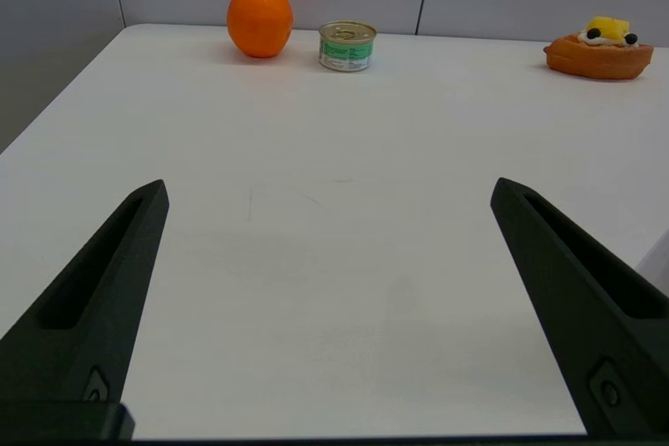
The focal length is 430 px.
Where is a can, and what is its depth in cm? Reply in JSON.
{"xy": [348, 36], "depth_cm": 47.8}
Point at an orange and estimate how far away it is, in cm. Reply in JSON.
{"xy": [259, 16], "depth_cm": 46.6}
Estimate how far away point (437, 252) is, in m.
0.277
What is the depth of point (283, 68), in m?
0.492
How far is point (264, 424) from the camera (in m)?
0.192
